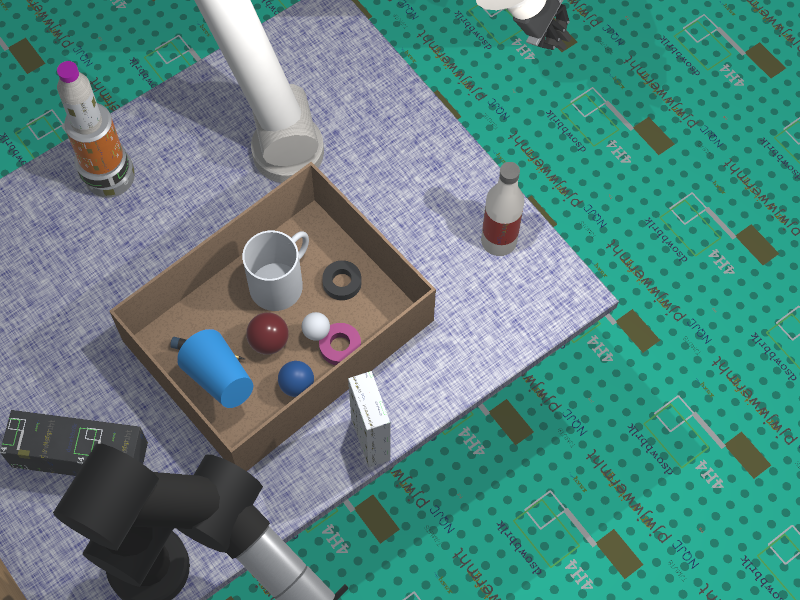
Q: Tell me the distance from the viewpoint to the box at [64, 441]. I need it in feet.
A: 6.9 ft
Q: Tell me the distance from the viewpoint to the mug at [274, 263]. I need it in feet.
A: 7.5 ft
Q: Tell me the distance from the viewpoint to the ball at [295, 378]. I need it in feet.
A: 7.1 ft
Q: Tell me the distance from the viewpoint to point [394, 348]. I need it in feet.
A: 7.3 ft
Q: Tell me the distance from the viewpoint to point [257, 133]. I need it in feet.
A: 7.5 ft
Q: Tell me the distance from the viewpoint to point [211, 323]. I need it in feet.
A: 7.4 ft
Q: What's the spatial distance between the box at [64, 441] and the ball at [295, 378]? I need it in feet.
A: 1.2 ft
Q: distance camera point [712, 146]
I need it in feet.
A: 10.6 ft
